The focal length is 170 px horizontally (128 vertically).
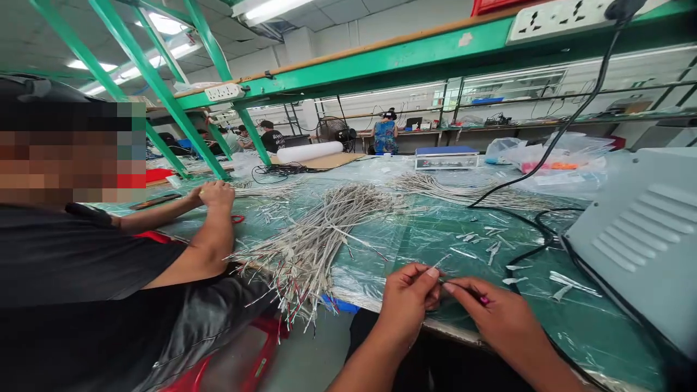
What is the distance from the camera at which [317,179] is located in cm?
92.8

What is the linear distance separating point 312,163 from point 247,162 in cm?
42.0

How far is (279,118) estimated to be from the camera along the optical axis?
3963mm

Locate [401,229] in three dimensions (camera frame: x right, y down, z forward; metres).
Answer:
(0.131, 0.109, 0.456)

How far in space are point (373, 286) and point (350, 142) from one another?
66.25 inches

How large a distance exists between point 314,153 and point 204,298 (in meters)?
1.185

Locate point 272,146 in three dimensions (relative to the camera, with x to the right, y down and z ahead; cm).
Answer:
(-155.0, -133.3, 336.6)

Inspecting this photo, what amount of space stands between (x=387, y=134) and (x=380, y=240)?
100.83 inches

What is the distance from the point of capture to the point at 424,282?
0.237 meters

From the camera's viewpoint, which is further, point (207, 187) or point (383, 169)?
point (383, 169)

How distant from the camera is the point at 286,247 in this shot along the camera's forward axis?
0.343 metres

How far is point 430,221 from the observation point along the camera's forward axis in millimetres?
479

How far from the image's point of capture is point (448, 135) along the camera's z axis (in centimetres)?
316.1

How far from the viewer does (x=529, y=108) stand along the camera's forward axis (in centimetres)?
240.6

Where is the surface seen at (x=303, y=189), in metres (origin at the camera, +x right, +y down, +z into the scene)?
(-0.220, -0.049, 0.791)

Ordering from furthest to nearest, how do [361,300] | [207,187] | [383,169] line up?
[383,169]
[207,187]
[361,300]

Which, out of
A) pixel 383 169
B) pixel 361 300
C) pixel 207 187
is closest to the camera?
pixel 361 300

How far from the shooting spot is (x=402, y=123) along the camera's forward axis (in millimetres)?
2947

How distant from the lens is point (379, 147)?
2685 millimetres

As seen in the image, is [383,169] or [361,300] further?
[383,169]

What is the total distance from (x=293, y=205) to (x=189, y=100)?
0.744 m

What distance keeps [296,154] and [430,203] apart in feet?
3.408
